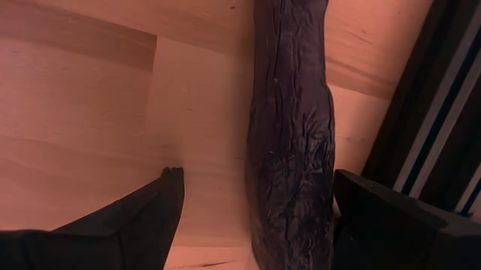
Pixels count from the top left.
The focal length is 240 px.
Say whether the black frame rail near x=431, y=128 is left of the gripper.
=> No.
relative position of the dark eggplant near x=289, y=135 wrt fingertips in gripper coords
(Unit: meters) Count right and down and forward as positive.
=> (0.008, -0.026, -0.014)
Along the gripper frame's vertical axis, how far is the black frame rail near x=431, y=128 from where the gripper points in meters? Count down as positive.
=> -0.016
